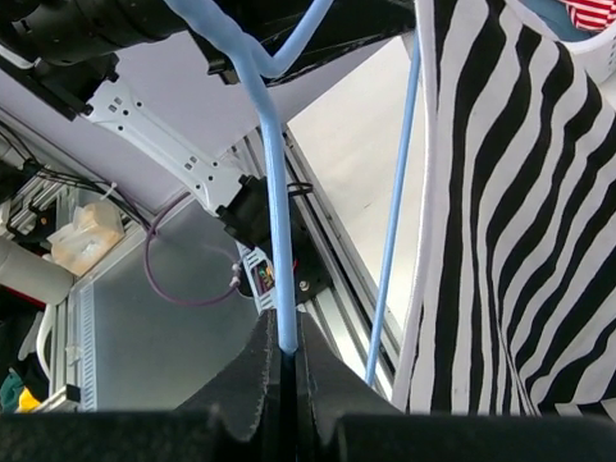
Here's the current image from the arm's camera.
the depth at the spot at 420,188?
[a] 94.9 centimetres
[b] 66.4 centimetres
b
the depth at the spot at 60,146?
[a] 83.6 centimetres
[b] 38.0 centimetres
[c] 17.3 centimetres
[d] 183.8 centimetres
a
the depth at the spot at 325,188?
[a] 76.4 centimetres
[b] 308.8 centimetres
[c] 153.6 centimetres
a
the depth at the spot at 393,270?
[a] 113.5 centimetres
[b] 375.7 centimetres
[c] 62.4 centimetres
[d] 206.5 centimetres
c
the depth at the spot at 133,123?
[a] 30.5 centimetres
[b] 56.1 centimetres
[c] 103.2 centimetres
b
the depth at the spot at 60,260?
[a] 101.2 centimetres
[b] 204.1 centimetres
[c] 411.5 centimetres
a
